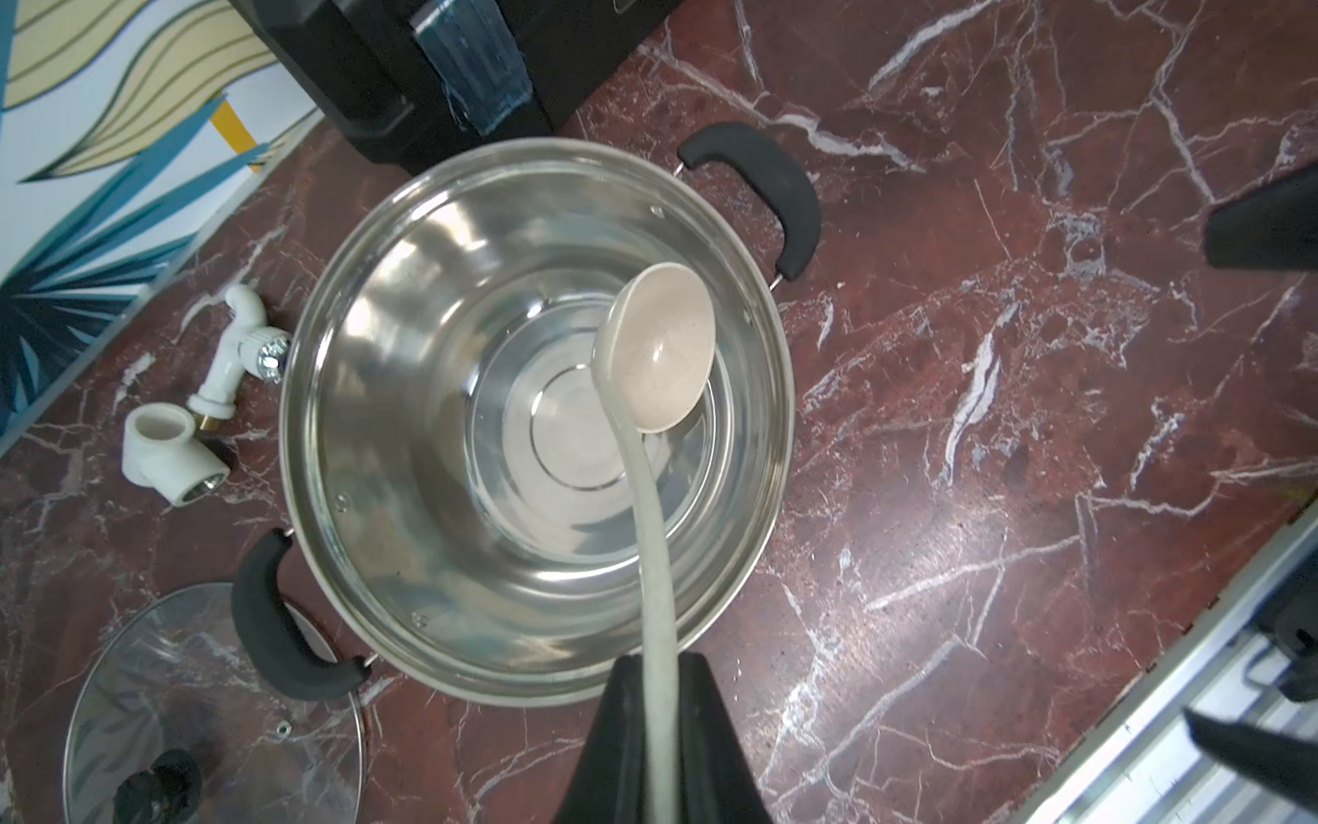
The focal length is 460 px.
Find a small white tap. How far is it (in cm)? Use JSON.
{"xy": [254, 345], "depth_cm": 33.8}
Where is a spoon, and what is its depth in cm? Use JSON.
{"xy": [652, 358], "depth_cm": 26.2}
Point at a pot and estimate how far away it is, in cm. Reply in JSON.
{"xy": [455, 485], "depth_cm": 31.4}
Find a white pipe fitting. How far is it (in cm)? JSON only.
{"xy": [171, 465], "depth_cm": 32.9}
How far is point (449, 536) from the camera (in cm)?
29.1
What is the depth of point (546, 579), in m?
0.31
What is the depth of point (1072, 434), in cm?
30.9
